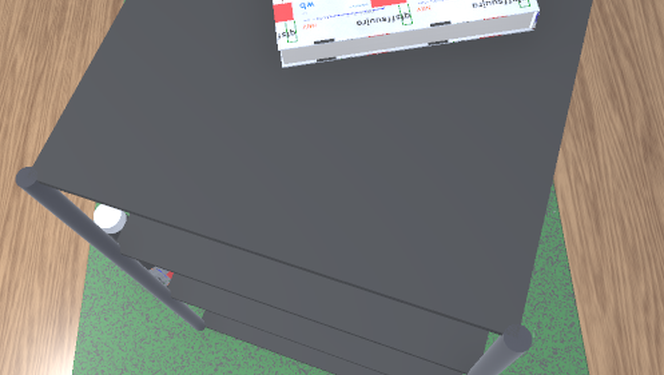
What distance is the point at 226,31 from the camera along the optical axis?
1.533 ft

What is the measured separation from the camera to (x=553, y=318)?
864 millimetres

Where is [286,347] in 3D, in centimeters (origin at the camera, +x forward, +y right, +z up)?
(86.1, -5.8, -20.1)

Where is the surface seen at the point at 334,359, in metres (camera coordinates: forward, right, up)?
(0.852, 0.002, -0.212)

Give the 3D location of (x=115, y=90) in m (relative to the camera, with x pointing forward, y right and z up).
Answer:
(0.454, -0.149, 0.067)

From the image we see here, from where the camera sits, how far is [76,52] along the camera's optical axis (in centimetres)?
215.9

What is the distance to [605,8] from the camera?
82.55 inches

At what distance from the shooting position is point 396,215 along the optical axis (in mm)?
408

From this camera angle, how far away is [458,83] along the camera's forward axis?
440mm

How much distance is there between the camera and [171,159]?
43.1 cm

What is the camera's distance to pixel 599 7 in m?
2.10

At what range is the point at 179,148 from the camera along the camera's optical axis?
434mm

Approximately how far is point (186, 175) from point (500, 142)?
0.20 metres
